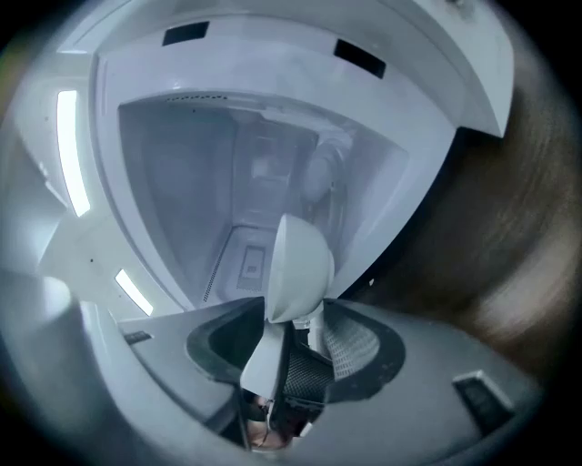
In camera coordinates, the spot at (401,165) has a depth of 7cm.
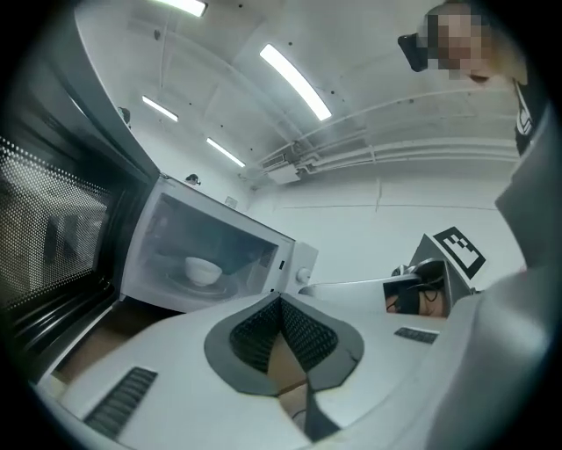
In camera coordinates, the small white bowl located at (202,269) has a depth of 27cm.
